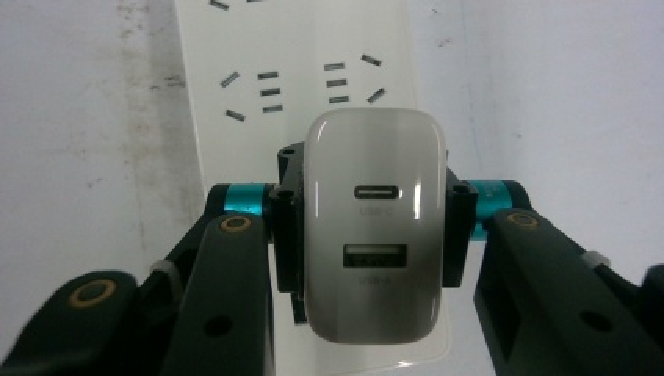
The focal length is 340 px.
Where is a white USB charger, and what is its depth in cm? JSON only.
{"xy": [375, 231], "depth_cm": 8.4}
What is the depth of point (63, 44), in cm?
15.3
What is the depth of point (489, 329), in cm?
7.5
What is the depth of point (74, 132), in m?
0.154
